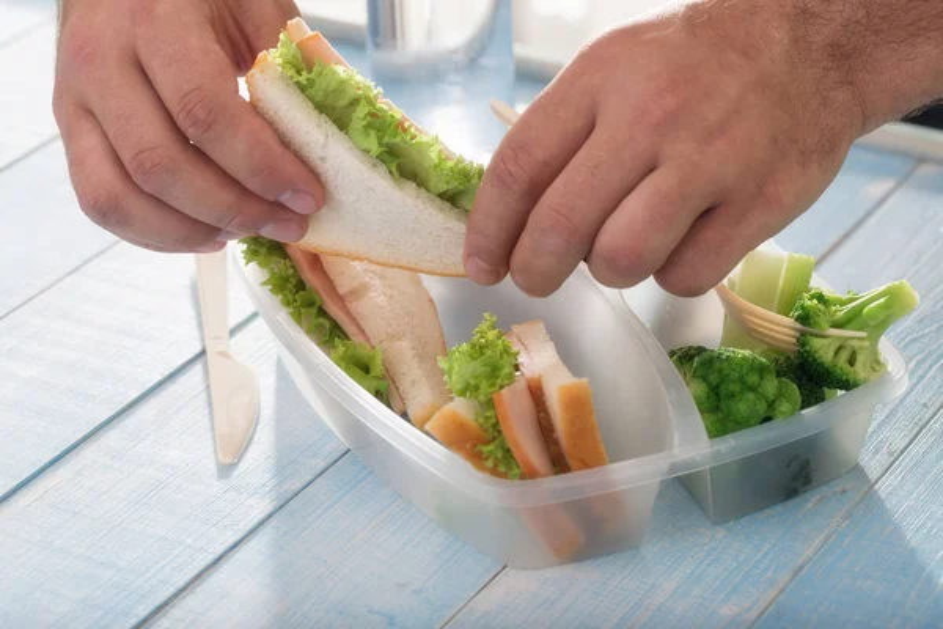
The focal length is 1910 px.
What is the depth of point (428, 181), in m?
0.642
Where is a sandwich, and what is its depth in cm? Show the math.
Pixel: (365, 161)
Edges: (274, 47), (459, 274)
Span in the image = √((459 - 274)² + (274 - 47)²) = 293 px
Real span ≈ 9.7 cm
Depth = focal length · real span / span in the image = 1910 · 9.7 / 293 = 63.2 cm
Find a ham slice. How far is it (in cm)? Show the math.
Pixel: (335, 307)
Edges: (286, 244), (404, 409)
Span in the image = √((404 - 286)² + (409 - 244)²) = 203 px
Real span ≈ 7.6 cm
Depth = focal length · real span / span in the image = 1910 · 7.6 / 203 = 71.5 cm
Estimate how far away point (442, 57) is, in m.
0.949
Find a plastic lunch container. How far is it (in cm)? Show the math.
Pixel: (624, 420)
Edges: (308, 401), (860, 448)
Span in the image = √((860 - 308)² + (448 - 401)²) = 554 px
Real span ≈ 19.1 cm
Depth = focal length · real span / span in the image = 1910 · 19.1 / 554 = 65.9 cm
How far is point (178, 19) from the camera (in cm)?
62.9
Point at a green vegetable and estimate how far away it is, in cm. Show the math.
Pixel: (381, 128)
Edges: (275, 49), (473, 198)
Span in the image = √((473 - 275)² + (198 - 49)²) = 248 px
Real span ≈ 8.2 cm
Depth = focal length · real span / span in the image = 1910 · 8.2 / 248 = 63.2 cm
